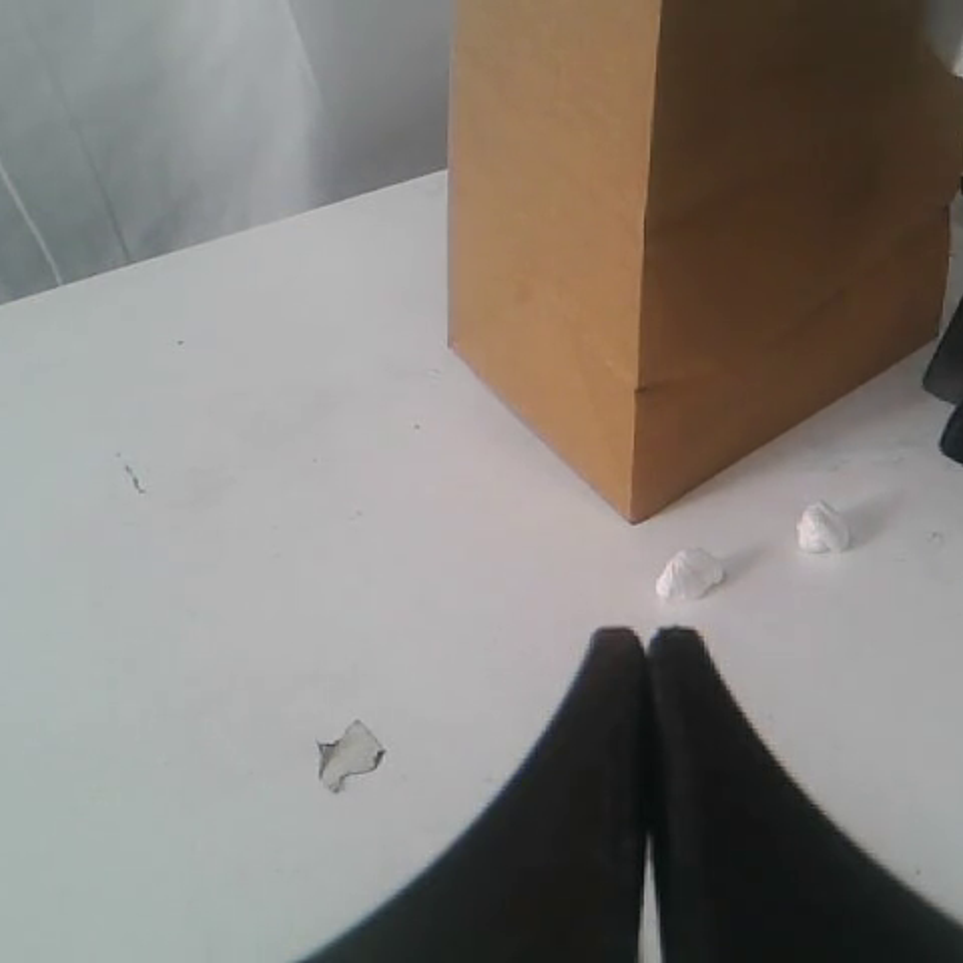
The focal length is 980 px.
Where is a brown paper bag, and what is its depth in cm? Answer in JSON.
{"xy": [703, 189], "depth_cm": 34.2}
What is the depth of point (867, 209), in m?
0.41
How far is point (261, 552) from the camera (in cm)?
41.8
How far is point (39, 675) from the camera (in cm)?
36.9
